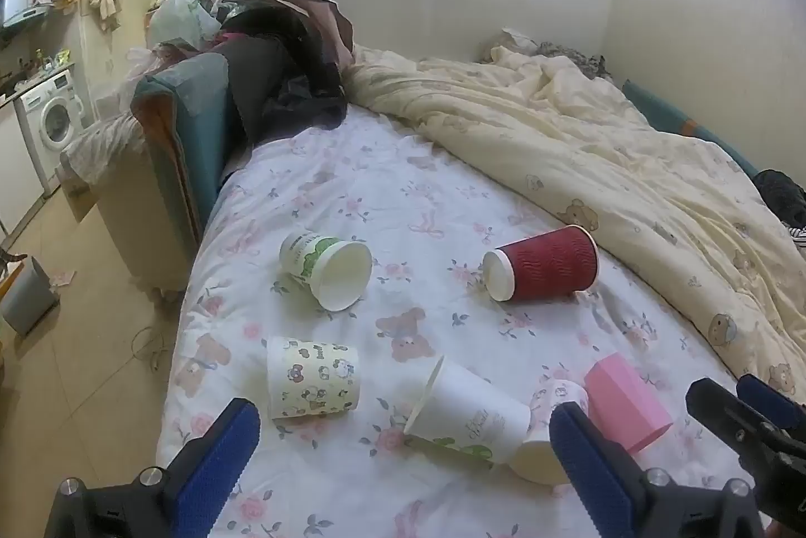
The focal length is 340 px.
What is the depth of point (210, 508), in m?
0.070
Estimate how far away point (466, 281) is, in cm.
40.5
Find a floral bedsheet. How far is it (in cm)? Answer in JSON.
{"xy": [345, 517], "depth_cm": 21.8}
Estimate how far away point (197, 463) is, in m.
0.071
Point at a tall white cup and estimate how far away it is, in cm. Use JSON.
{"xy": [470, 422], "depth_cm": 23.1}
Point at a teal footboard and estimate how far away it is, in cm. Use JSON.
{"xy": [190, 131], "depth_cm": 33.3}
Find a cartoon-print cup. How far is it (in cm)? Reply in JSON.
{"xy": [312, 379], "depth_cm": 24.0}
